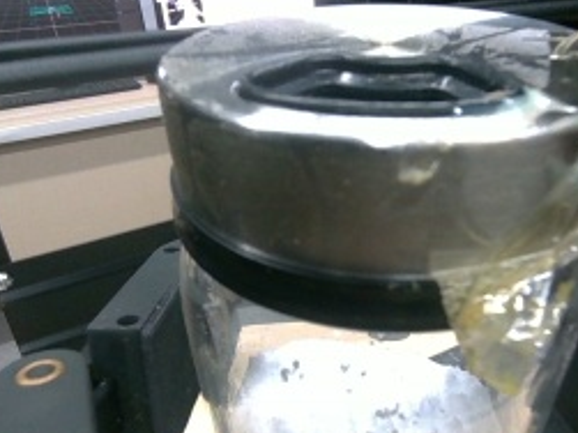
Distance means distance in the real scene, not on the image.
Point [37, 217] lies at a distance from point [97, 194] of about 0.18 meters.
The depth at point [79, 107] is 1.64 meters.
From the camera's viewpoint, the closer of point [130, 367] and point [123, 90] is point [130, 367].
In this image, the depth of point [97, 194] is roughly 1.63 meters.
